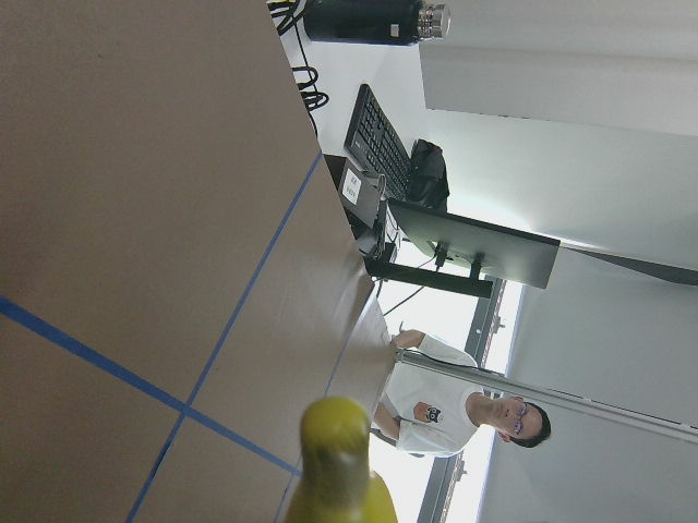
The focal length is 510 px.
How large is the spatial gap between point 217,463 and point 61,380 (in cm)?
30.4

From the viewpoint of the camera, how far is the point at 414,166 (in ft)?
4.862

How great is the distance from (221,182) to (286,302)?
0.803 feet

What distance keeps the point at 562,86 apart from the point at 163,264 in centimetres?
220.6

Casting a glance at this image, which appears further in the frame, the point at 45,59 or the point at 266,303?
the point at 266,303

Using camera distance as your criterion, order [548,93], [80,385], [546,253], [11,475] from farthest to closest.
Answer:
[548,93] > [546,253] > [80,385] > [11,475]

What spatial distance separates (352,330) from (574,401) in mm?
612

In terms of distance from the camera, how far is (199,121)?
49.4cm

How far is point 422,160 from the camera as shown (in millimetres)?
1484

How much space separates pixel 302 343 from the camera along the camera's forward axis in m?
0.820

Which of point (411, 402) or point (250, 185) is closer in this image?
point (250, 185)

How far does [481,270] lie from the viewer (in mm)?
1253

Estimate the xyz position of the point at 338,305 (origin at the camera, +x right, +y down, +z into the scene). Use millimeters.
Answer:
(-19, 77, 930)

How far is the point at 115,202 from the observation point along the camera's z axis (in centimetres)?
42.1

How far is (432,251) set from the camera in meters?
1.217

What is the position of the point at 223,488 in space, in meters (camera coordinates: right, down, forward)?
(-0.170, 0.305, 0.685)

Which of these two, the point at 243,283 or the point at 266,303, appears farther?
the point at 266,303

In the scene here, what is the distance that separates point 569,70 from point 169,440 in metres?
2.320

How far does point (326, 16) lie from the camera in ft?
2.618

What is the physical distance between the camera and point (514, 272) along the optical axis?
3.810ft

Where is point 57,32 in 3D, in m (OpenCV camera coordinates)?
(-0.200, -0.159, 0.346)

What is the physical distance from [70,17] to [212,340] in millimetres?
355

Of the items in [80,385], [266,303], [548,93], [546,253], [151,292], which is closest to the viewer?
[80,385]
